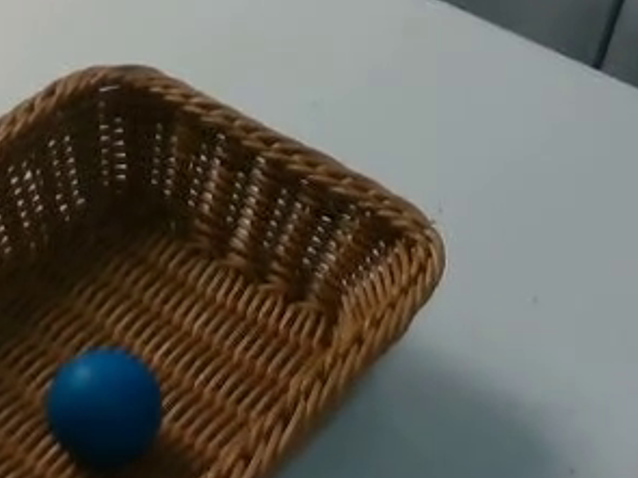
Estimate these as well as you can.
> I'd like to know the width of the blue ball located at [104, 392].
4.4 centimetres
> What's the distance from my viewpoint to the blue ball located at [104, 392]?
48.8 centimetres
